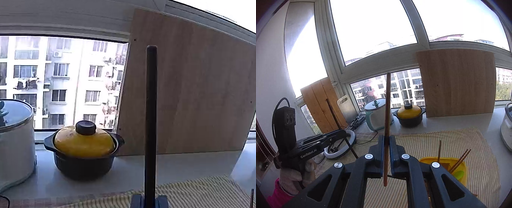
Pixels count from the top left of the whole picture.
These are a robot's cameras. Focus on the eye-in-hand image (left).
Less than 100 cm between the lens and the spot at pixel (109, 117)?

yes

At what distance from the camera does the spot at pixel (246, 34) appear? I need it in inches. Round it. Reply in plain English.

The camera is separated from the spot at pixel (246, 34) by 30 in.

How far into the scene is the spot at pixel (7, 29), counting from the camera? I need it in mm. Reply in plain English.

The depth of the spot at pixel (7, 29) is 496 mm.

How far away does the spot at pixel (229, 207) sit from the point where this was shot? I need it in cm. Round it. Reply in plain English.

The camera sees the spot at pixel (229, 207) at a depth of 50 cm.

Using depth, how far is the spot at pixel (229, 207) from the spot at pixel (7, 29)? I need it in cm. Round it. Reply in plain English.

Straight-line distance, the spot at pixel (229, 207) to the spot at pixel (7, 29): 71 cm.

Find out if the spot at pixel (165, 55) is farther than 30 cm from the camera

yes

